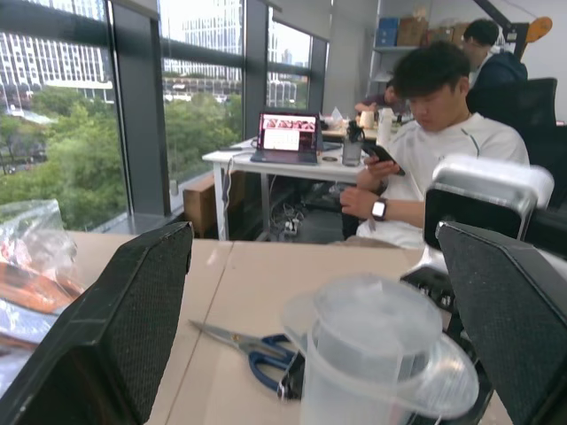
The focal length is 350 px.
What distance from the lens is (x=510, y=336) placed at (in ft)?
0.23

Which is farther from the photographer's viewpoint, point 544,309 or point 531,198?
point 531,198

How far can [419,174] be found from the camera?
1.05 m

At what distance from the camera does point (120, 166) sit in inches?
51.91

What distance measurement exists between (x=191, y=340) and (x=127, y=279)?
0.36m

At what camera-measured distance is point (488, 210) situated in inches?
5.81

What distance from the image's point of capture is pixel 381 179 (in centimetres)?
106.7

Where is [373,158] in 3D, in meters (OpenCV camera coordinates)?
(0.256, -0.163, 0.994)

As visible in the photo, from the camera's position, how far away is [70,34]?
1058mm

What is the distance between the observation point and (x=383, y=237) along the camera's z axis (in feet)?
3.25

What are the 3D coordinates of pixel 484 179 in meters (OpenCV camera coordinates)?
(0.087, -0.016, 0.151)

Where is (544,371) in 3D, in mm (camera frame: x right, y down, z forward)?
(46, 28, 62)

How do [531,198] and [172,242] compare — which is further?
[531,198]

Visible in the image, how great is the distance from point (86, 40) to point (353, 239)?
1051mm

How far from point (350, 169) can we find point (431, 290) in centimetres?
122.4

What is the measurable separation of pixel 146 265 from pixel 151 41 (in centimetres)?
132.5

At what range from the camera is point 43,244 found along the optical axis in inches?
16.10

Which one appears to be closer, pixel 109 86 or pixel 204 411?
pixel 204 411

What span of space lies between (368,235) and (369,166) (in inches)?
7.96

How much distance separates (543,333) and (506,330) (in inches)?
0.42

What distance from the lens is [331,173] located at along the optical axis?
1364 millimetres

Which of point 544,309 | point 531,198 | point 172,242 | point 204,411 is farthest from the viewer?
point 204,411

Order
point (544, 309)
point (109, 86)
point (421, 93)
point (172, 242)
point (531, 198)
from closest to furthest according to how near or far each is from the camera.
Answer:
point (544, 309) < point (172, 242) < point (531, 198) < point (421, 93) < point (109, 86)
